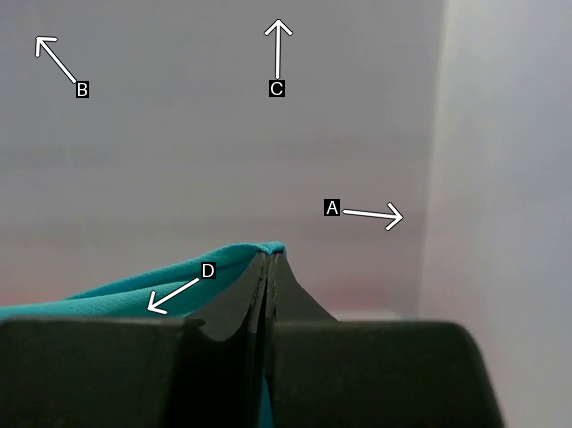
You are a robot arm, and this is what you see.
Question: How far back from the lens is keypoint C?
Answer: Close to 697 mm.

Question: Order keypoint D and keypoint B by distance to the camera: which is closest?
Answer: Keypoint D, I think.

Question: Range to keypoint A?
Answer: Depth: 824 mm.

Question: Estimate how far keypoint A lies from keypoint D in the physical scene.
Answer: I'd say 756 mm.

